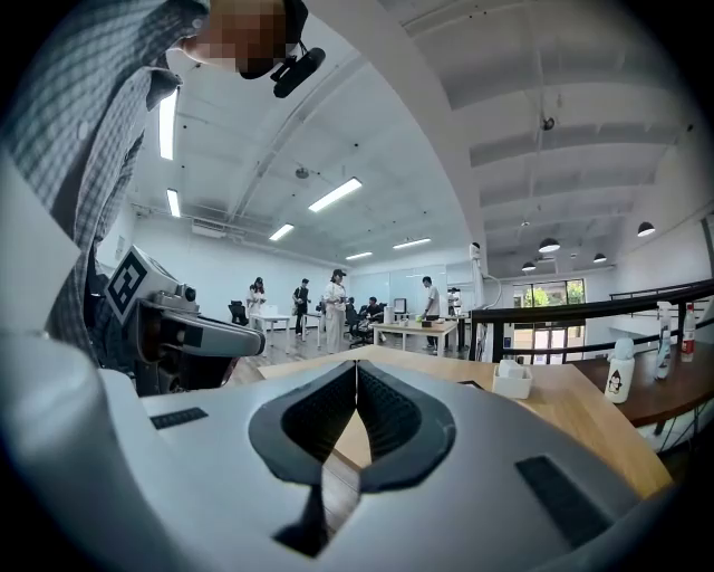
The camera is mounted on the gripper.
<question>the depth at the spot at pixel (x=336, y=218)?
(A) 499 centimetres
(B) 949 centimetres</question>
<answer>A</answer>
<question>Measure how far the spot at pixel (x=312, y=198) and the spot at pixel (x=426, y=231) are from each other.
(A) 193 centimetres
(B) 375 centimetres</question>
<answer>B</answer>
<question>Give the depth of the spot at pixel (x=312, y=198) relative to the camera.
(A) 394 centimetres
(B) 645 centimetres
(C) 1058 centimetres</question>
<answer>A</answer>
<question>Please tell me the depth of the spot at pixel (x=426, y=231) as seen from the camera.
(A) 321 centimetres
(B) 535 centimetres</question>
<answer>B</answer>
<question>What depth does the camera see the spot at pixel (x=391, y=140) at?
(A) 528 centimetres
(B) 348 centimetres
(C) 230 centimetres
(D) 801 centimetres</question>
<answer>C</answer>
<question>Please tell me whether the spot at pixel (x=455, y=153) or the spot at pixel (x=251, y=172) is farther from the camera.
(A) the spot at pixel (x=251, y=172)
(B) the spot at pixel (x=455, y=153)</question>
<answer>A</answer>
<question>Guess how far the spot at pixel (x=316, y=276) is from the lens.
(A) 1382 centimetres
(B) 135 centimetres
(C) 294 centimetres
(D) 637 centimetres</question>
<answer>D</answer>
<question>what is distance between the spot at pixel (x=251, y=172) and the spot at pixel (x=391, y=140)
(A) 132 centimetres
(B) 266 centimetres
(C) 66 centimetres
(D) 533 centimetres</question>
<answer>B</answer>
